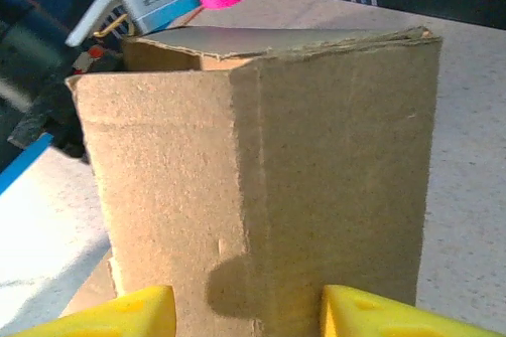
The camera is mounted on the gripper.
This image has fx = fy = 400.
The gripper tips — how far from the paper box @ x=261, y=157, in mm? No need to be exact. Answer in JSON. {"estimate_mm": 39}
